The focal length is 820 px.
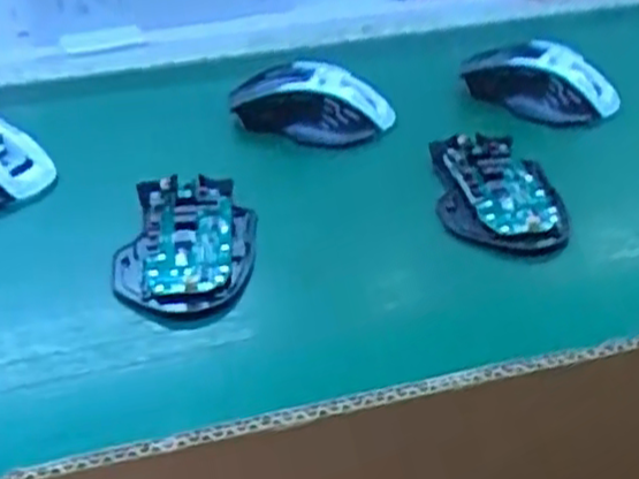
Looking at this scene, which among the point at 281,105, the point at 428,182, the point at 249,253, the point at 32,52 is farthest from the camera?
the point at 32,52

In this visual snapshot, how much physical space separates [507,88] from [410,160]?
0.110 meters

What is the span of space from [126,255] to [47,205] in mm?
77

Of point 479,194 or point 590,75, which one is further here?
point 590,75

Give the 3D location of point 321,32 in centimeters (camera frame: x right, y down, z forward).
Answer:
(0.2, -17.5, 69.1)

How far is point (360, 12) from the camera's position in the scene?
0.730 metres

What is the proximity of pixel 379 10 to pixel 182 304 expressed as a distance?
1.374 ft

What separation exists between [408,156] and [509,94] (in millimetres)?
108

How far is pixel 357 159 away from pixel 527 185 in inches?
4.38

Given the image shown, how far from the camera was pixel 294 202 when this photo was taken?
1.587 feet

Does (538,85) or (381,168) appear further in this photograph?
(538,85)

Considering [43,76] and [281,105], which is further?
[43,76]

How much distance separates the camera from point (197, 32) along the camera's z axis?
0.680 m

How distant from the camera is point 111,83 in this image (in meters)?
0.680

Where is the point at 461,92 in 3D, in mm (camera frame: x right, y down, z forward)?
(103, -107, 594)

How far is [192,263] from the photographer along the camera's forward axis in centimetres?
42.9

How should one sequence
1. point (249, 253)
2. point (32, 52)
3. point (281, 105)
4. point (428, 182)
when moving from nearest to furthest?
point (249, 253)
point (428, 182)
point (281, 105)
point (32, 52)

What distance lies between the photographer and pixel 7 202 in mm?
511

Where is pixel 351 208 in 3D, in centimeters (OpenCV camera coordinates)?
(1.9, -1.8, 48.3)

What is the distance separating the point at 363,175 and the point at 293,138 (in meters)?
0.068

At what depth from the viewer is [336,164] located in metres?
0.520

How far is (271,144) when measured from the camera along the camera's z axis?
0.543 m

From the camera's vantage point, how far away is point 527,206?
1.531ft
